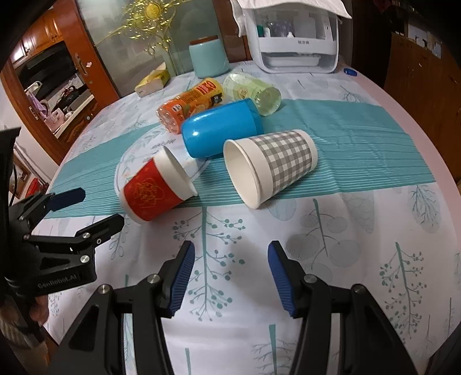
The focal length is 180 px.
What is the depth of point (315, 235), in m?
0.16
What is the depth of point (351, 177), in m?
0.19
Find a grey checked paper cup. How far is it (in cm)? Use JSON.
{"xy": [263, 164], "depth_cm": 14.4}
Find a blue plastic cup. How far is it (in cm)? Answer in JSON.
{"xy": [205, 132], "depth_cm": 20.7}
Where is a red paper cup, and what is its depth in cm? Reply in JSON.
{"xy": [160, 185], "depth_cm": 16.6}
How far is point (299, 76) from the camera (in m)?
0.37
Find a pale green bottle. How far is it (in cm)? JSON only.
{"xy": [239, 85], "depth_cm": 25.9}
